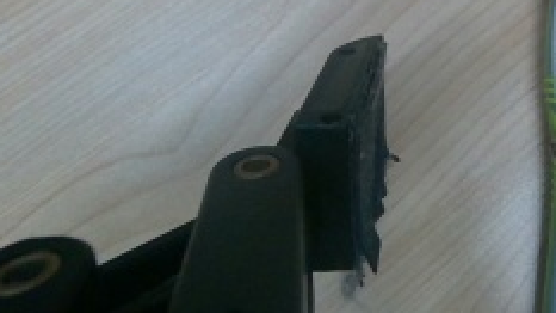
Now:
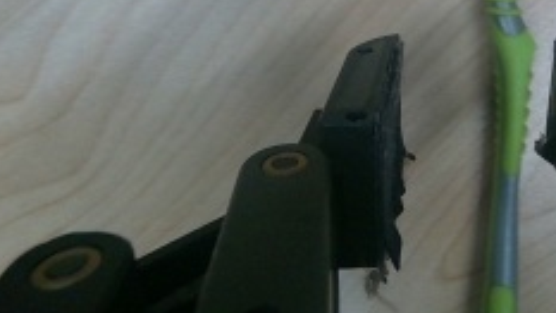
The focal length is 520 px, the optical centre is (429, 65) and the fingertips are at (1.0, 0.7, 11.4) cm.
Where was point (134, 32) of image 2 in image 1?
[269, 103]
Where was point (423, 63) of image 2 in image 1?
[493, 141]
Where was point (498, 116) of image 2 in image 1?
[553, 184]
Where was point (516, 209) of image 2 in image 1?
out of view
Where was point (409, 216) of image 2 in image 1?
[470, 268]
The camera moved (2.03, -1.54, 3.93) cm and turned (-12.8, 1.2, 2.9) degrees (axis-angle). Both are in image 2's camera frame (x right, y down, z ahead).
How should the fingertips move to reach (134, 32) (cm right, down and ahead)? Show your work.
Match in image 1: (269, 103)
Lens distortion: small
With the camera's turn undone = (269, 103) rotated by (12.8, -1.2, -2.9) degrees = (255, -5)
Parallax in x = 255 - 134 = 121 px
Pixels from centre = 255 - 429 = -174 px
Depth = (focal length × move right - pixels from centre × move ahead) / parallax = (520 × 2.03 - (-174) × 3.93) / 121 = (1055.6 - (-683.82)) / 121 = 1739.42 / 121 = 14.4 cm
Right of the camera = (x - centre x) × depth / focal length = (134 - 429) × 14.4 / 520 = -8.2 cm
Down from the camera = (y - centre y) × depth / focal length = (32 - 65) × 14.4 / 520 = -0.9 cm
From the fingertips = (right, down, depth) - fingertips = (-8.2, -0.9, 14.4) - (1.0, 0.7, 11.4) = (-9.2, -1.6, 3.0) cm
Between the fingers? no
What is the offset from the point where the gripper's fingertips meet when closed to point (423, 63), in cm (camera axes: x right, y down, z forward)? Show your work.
Match in image 1: (493, 141)
Lens distortion: small
With the camera's turn undone = (493, 141) rotated by (12.8, -1.2, -2.9) degrees = (482, 21)
Parallax in x = 482 - 423 = 59 px
Pixels from centre = 482 - 429 = 53 px
Depth = (focal length × move right - pixels from centre × move ahead) / parallax = (520 × 2.03 - 53 × 3.93) / 59 = (1055.6 - 208.29) / 59 = 847.31 / 59 = 14.4 cm
Right of the camera = (x - centre x) × depth / focal length = (423 - 429) × 14.4 / 520 = -0.2 cm
Down from the camera = (y - centre y) × depth / focal length = (63 - 65) × 14.4 / 520 = -0.1 cm
From the fingertips = (right, down, depth) - fingertips = (-0.2, -0.1, 14.4) - (1.0, 0.7, 11.4) = (-1.2, -0.8, 3.0) cm
Between the fingers? no
